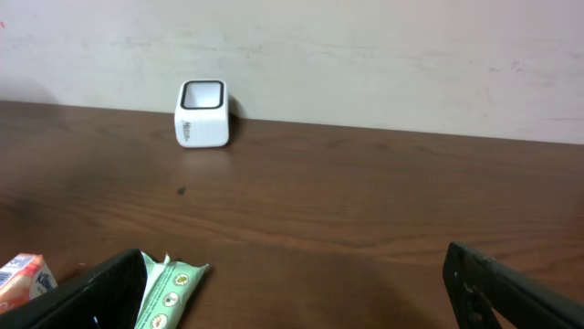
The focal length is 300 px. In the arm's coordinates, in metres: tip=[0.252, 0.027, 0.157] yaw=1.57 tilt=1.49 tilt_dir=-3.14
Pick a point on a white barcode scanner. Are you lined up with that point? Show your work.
White barcode scanner: at (202, 112)
Going straight down, the gripper lands: below the picture
Error right in the picture ≈ -0.146 m
Error up in the picture ≈ 0.400 m
Picture right, in the arm's axes = (cos(yaw), sin(yaw)) = (cos(1.57), sin(1.57)) = (0.001, 1.000)
Picture up, in the arm's axes = (-sin(yaw), cos(yaw)) = (-1.000, 0.001)
Move = error right * picture right + error up * picture up = -0.146 * (0.001, 1.000) + 0.400 * (-1.000, 0.001) = (-0.400, -0.146) m
Target = tip + move = (0.252, 0.027) + (-0.400, -0.146) = (-0.148, -0.119) m
Length of the move = sqrt((-0.400)^2 + (-0.146)^2) = 0.426 m
Lined up (within 0.02 m)? 0.426 >= 0.02, so no
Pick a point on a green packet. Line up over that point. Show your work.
Green packet: at (173, 277)
Going straight down, the gripper lands: below the picture
Error right in the picture ≈ -0.100 m
Error up in the picture ≈ 0.109 m
Picture right, in the arm's axes = (cos(yaw), sin(yaw)) = (cos(1.57), sin(1.57)) = (0.001, 1.000)
Picture up, in the arm's axes = (-sin(yaw), cos(yaw)) = (-1.000, 0.001)
Move = error right * picture right + error up * picture up = -0.100 * (0.001, 1.000) + 0.109 * (-1.000, 0.001) = (-0.109, -0.100) m
Target = tip + move = (0.252, 0.027) + (-0.109, -0.100) = (0.143, -0.073) m
Length of the move = sqrt((-0.109)^2 + (-0.100)^2) = 0.148 m
Lined up before moving (within 0.02 m)? 0.148 >= 0.02, so no
